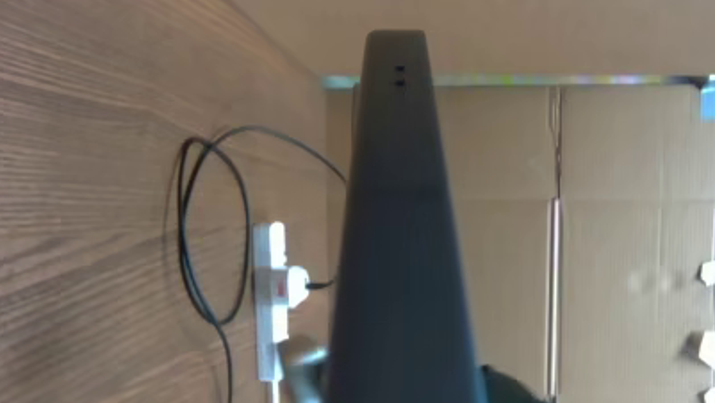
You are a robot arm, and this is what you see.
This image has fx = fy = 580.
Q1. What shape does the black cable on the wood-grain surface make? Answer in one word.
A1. Loop

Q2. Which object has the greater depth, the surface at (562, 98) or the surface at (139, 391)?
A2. the surface at (562, 98)

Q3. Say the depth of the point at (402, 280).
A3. 72 mm

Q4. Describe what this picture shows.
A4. A long dark tapered bar stands in front of the camera, with a wood-grain surface, a looped black cable and a white power strip on the left and brown cardboard on the right.

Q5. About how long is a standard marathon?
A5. About 42.2 kilometres

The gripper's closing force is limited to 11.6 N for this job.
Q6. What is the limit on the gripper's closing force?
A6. The closing force is limited to 11.6 N.

